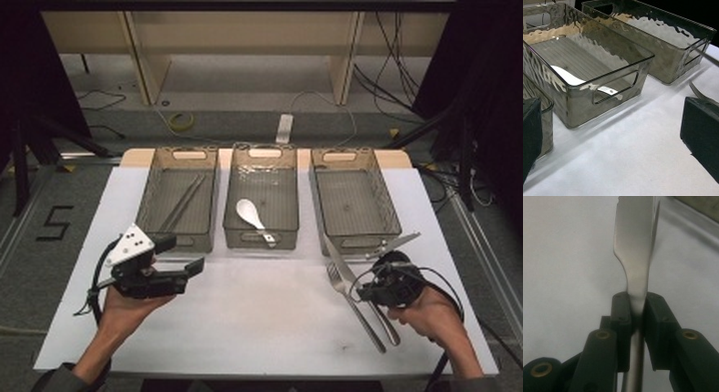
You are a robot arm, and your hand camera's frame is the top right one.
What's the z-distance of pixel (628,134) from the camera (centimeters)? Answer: Approximately 28.0 centimetres
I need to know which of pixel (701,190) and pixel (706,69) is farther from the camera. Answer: Pixel (706,69)
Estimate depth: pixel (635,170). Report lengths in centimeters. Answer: Approximately 24.0 centimetres
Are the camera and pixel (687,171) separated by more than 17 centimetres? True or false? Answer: True
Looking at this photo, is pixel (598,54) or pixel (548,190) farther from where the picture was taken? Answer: Pixel (598,54)
